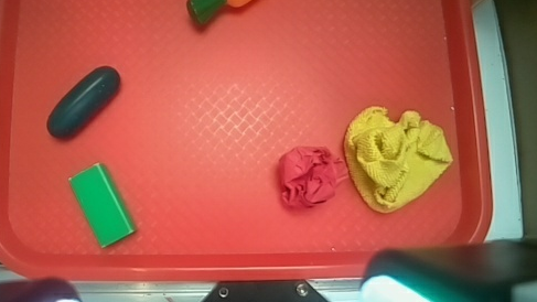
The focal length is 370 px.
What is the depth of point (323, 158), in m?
0.275
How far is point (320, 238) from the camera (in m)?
0.294
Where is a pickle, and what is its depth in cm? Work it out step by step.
Location: (83, 104)
Opposite edges: (51, 135), (115, 71)
Apparent size = sqrt((115 - 51)**2 + (135 - 71)**2) = 91 px
Actual size ~ 7.4 cm
Distance from the camera = focal length * actual size / apparent size = 370 * 7.4 / 91 = 30.1 cm
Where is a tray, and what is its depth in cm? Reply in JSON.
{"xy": [226, 257], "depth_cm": 29.0}
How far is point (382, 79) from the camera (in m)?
0.304
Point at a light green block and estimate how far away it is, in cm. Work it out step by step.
Location: (101, 204)
Opposite edges: (84, 170), (120, 241)
Apparent size = sqrt((120 - 84)**2 + (241 - 170)**2) = 80 px
Actual size ~ 6.4 cm
Distance from the camera = focal length * actual size / apparent size = 370 * 6.4 / 80 = 29.6 cm
